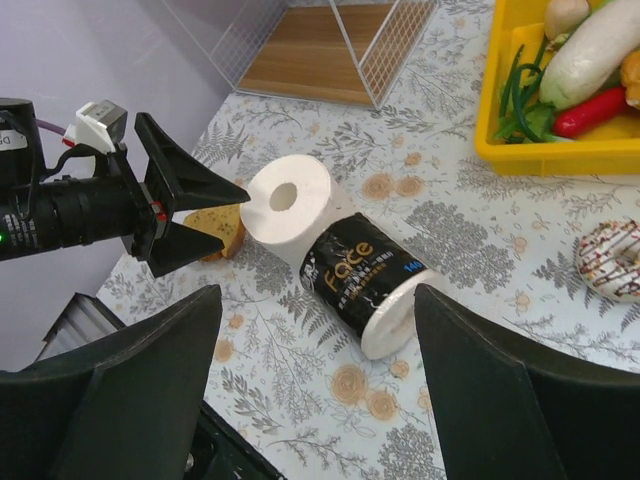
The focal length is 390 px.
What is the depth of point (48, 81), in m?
0.54
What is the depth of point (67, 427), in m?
0.06
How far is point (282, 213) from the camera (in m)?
0.41
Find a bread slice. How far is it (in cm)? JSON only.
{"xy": [221, 222], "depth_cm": 55.5}
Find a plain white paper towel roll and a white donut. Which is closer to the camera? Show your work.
Plain white paper towel roll: at (298, 200), depth: about 40.6 cm
White donut: at (607, 259), depth: about 32.6 cm
Compare the depths: 32.6 < 40.6
Closer to the camera: white donut
